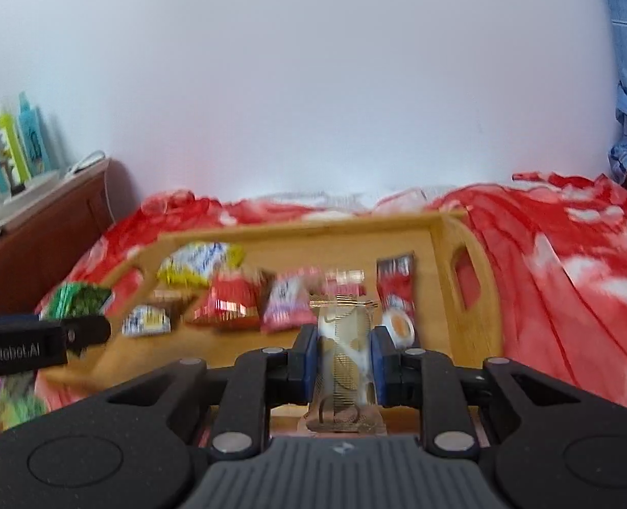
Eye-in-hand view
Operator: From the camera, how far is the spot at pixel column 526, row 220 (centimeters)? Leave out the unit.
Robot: 39.8
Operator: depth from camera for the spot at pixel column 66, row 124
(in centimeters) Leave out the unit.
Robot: 68.3
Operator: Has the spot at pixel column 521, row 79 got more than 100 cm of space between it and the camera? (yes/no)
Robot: no
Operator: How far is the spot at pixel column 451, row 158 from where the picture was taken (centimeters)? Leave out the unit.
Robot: 59.6
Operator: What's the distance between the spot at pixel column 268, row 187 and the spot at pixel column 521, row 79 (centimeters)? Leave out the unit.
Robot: 48.1
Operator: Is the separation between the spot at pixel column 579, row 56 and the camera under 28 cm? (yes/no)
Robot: no
